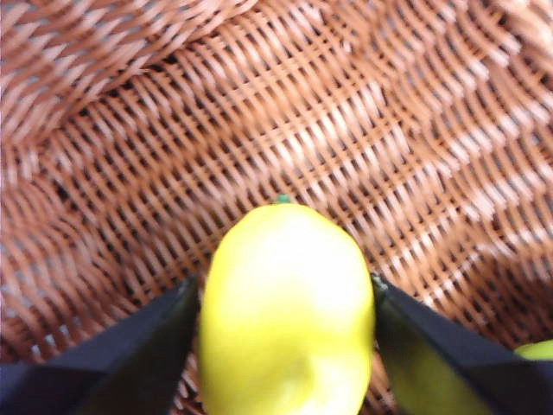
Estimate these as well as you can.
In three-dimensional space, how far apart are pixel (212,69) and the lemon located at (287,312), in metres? 0.111 m
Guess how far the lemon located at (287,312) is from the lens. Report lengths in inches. 3.9 in
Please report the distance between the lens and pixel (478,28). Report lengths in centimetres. 12.8 cm
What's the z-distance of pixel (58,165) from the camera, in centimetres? 15.8 cm
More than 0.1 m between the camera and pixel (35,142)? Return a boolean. true
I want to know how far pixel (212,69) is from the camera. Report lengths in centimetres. 16.5 cm
